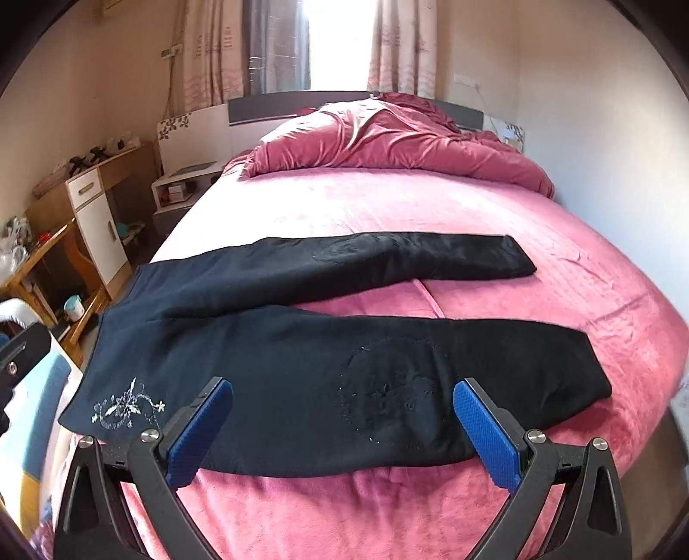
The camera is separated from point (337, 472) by 20.9 cm.
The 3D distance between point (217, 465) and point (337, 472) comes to 12.0 cm.
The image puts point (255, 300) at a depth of 35.3 cm.
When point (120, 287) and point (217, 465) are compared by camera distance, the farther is point (120, 287).
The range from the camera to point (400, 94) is 137.1 cm.
